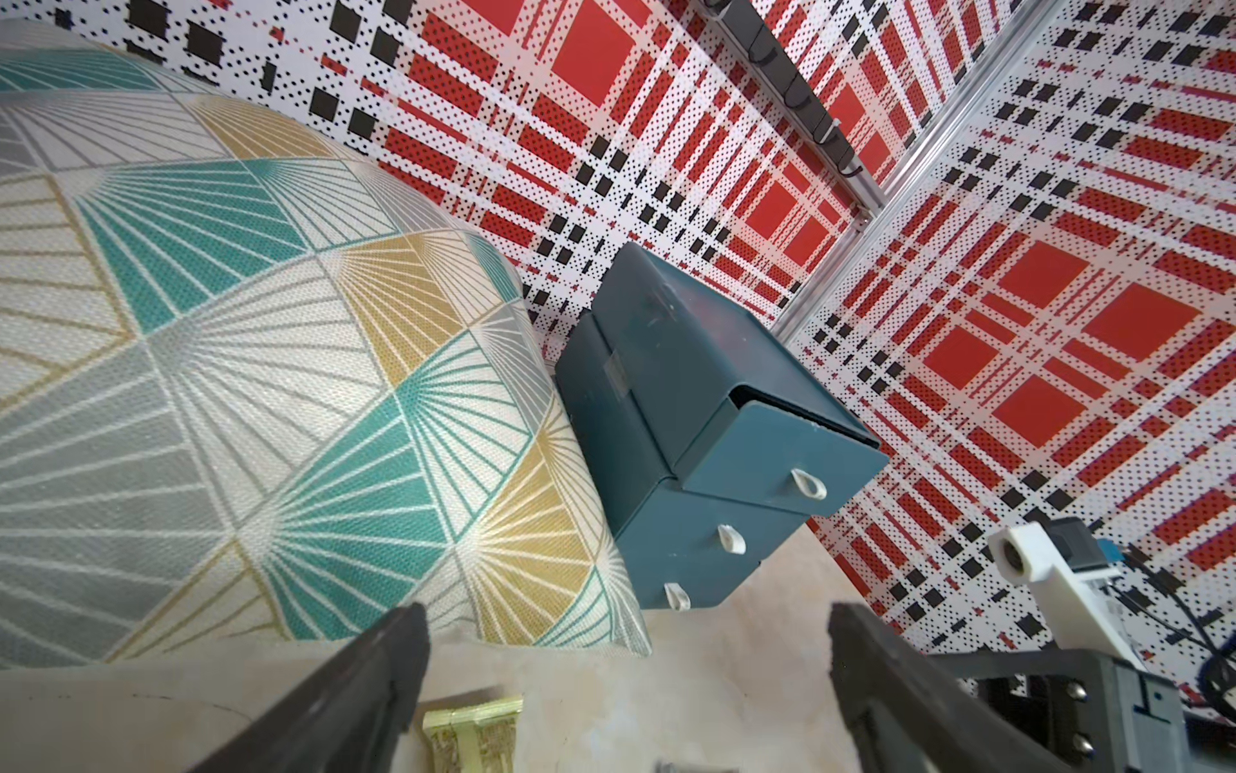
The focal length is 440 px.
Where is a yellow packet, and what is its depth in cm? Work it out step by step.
Position in the image: (470, 734)
Opposite edges: (425, 734), (515, 734)
Size in pixels = 515 − 425 = 90 px
True size ≈ 4.7 cm
Distance from the camera = focal length × true size ÷ size in pixels = 440 × 4.7 ÷ 90 = 23.0 cm
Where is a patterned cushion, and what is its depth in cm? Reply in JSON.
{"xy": [290, 449], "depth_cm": 17.4}
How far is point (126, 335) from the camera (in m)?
0.15
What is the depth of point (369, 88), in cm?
40.4
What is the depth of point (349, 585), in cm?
18.5
